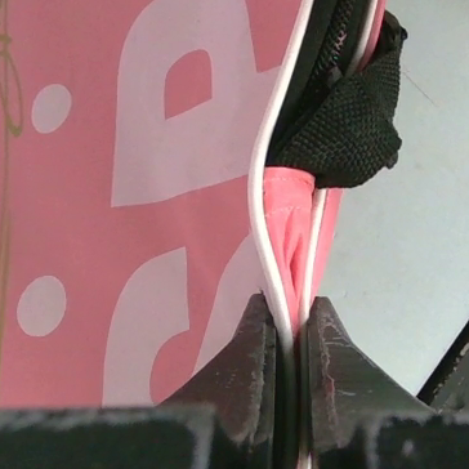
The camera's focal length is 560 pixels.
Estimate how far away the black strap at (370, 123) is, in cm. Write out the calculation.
True size ~ 2.1 cm
Endpoints: (329, 89), (399, 147)
Apparent size = sqrt((399 - 329)**2 + (147 - 89)**2) = 91 px
Depth = focal length * true size / apparent size = 560 * 2.1 / 91 = 12.9 cm
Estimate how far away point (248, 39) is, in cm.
16.9
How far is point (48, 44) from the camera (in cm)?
21.7
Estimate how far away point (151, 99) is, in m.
0.191
